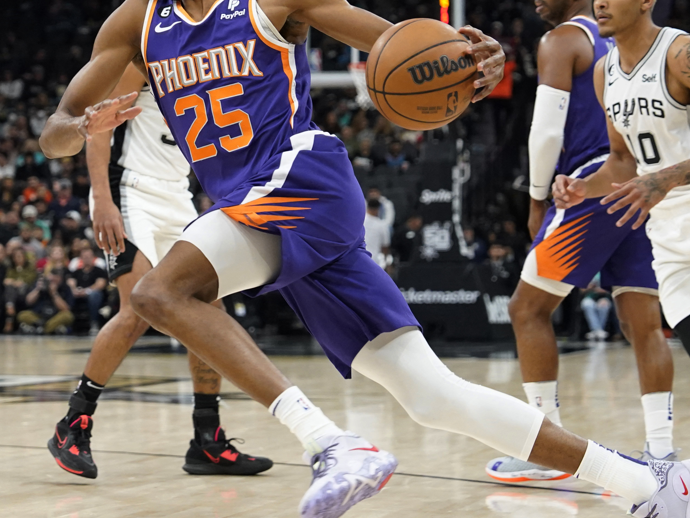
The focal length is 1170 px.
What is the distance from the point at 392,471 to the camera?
2.90 meters

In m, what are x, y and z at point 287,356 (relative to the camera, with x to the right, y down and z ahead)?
(-0.55, 0.93, 11.13)

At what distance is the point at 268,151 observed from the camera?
3343 mm

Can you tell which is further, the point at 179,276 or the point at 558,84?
the point at 558,84

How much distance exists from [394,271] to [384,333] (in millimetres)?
10109

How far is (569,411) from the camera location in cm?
682

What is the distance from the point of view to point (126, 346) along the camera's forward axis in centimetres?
490

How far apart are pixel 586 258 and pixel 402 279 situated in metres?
7.74

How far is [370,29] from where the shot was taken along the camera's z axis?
339 centimetres

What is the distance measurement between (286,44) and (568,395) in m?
4.83

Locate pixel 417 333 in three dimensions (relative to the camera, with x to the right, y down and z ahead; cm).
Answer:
(20, 21, 322)

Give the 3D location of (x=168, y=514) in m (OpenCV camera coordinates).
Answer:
(-0.61, 0.88, 4.08)

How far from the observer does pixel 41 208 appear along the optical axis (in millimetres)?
16613

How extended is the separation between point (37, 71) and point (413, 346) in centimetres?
1775

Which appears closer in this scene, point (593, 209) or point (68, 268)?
point (593, 209)

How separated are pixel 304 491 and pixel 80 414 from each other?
1023 millimetres

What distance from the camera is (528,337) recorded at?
16.2 ft

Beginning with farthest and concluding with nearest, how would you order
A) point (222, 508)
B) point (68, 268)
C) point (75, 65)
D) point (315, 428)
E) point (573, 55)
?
point (75, 65), point (68, 268), point (573, 55), point (222, 508), point (315, 428)

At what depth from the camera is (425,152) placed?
1448cm

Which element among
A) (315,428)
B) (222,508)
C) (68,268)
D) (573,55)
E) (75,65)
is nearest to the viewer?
(315,428)

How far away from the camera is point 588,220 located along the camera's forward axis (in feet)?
15.8

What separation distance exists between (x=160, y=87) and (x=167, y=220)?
183cm

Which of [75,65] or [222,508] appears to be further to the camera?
[75,65]
